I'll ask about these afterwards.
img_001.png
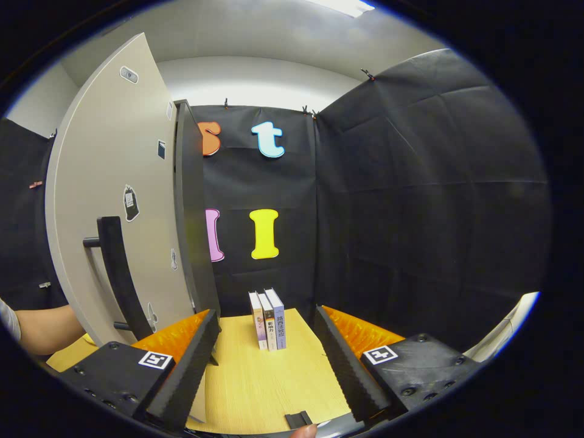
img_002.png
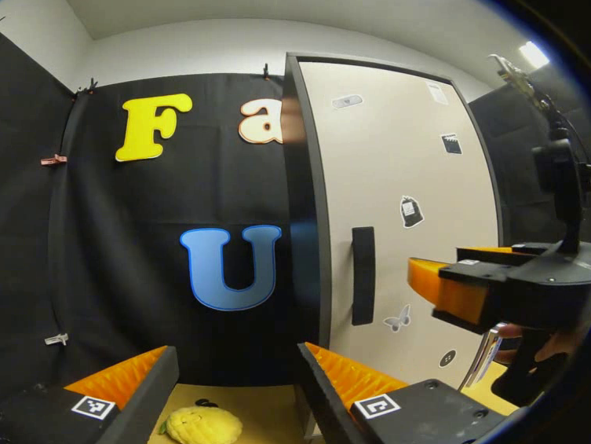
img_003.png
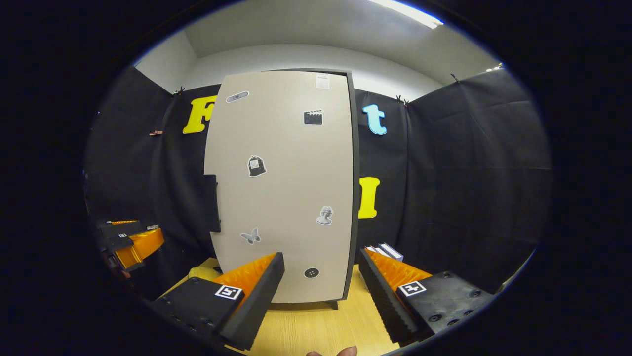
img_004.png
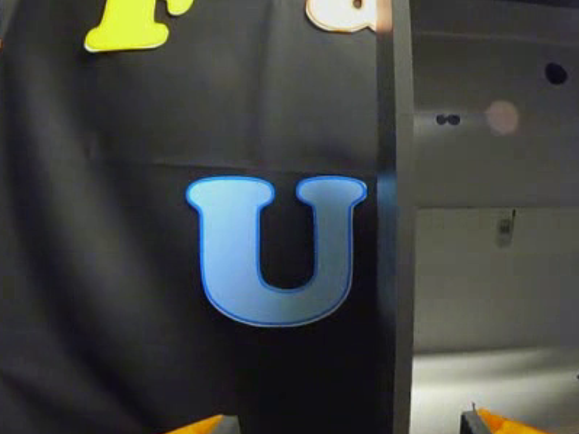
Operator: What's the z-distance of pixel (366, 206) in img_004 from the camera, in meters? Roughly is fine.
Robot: 0.81
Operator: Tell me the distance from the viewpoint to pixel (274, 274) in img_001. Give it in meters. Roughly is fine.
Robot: 0.89
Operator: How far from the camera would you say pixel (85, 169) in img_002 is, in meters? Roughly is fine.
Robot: 0.64
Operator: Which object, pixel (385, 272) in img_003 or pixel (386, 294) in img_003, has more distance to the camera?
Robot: pixel (385, 272) in img_003
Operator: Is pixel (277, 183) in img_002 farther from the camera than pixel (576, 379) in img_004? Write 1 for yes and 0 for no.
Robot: 1
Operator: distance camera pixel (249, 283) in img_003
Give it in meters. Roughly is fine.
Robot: 0.08
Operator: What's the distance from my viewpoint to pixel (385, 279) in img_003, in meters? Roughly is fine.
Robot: 0.08
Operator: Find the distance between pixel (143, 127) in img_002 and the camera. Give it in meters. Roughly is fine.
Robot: 0.73
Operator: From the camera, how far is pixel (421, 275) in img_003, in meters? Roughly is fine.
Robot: 0.07
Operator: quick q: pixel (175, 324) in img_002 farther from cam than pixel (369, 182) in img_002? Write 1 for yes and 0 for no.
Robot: 1
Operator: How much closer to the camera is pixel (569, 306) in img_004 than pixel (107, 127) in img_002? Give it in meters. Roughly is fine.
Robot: 0.09
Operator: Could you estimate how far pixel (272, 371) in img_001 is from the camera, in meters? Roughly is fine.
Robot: 0.36
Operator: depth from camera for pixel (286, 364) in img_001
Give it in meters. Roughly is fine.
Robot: 0.39
